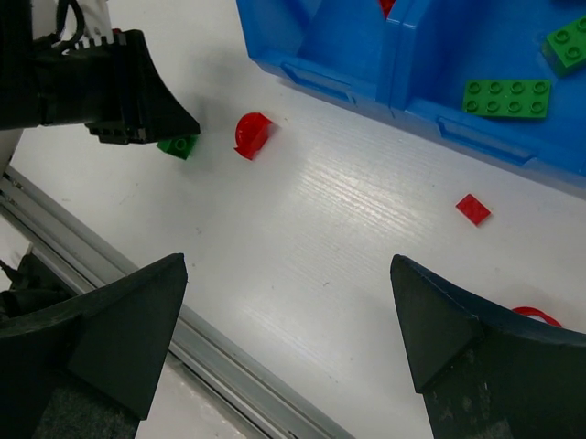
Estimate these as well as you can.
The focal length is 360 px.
**If the gripper moves 30 centimetres in the direction it points, is it still short of the blue tray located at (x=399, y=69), or not? True or false?**
False.

**I need the approach-axis distance from the fingertips to the green brick located at (x=515, y=100).**
It's 17.8 centimetres.

**Looking down the gripper's axis, how far ahead of the tips is the small red brick located at (x=472, y=209)?**
Roughly 11.9 centimetres ahead of the tips.

**How far apart sideways are the gripper tips and the green brick located at (x=515, y=100), and in what direction?**
It's 17.9 centimetres to the right.

**Left or right: where is the small red brick located at (x=472, y=209) relative to the jaws?**
That's right.

